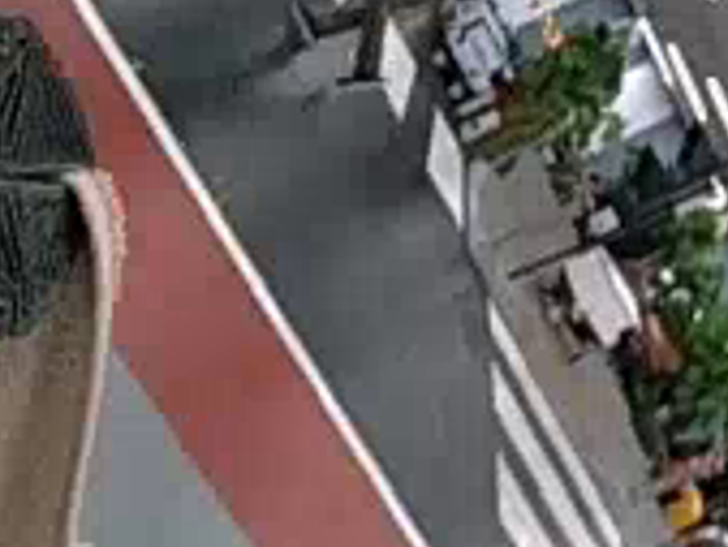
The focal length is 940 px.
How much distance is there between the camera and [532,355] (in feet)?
22.588

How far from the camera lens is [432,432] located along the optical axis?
13.776ft

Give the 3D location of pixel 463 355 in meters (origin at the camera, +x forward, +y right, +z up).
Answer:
(5.242, 0.559, -0.442)

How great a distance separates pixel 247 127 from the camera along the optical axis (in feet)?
12.332

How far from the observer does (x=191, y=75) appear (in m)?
3.412

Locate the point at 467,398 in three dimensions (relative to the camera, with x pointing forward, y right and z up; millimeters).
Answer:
(4916, 545, -636)

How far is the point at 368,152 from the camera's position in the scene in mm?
5334

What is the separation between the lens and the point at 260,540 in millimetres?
2474

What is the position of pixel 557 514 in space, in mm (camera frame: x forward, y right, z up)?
(5505, 1129, -1379)

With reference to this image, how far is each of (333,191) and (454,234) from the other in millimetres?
2192

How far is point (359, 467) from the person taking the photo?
3290mm

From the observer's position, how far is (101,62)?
109.62 inches

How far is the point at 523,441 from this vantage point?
18.170ft
